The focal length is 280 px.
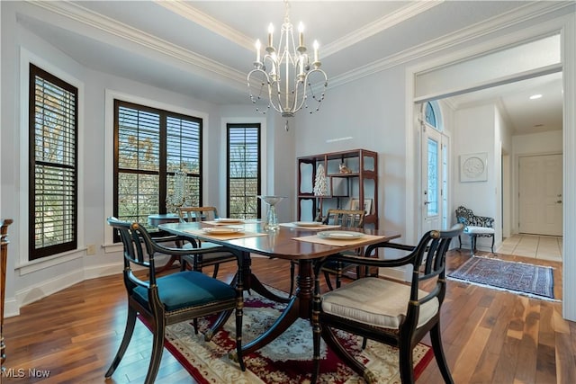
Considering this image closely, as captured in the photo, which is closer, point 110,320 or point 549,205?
point 110,320

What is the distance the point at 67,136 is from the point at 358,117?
11.5 ft

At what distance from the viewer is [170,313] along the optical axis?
4.43 feet

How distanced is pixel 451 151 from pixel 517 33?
3.05 m

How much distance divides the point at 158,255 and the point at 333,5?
146 inches

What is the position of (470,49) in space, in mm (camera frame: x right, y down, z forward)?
(1855, -1456, 2818)

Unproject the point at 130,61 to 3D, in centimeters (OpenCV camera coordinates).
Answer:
(-178, -147, 312)

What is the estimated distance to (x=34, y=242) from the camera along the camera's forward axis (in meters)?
2.65

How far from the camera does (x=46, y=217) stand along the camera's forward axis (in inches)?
110

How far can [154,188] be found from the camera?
152 inches

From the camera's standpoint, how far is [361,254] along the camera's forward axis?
8.19 ft

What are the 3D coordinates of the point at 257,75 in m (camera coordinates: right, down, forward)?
(-0.44, -1.71, 4.05)

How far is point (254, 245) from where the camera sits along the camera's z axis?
1.44 metres

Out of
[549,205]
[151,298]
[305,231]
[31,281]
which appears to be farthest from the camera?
[549,205]

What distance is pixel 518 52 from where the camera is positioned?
8.51ft

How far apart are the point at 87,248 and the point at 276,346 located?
9.02ft

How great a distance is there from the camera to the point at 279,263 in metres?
3.95

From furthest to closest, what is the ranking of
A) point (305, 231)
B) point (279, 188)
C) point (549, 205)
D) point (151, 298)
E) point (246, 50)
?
point (549, 205), point (279, 188), point (246, 50), point (305, 231), point (151, 298)

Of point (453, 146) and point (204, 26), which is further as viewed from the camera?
point (453, 146)

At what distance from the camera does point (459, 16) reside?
2588 mm

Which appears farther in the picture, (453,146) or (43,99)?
(453,146)

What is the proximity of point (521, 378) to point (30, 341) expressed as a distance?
9.92 feet

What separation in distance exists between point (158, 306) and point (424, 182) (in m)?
3.47
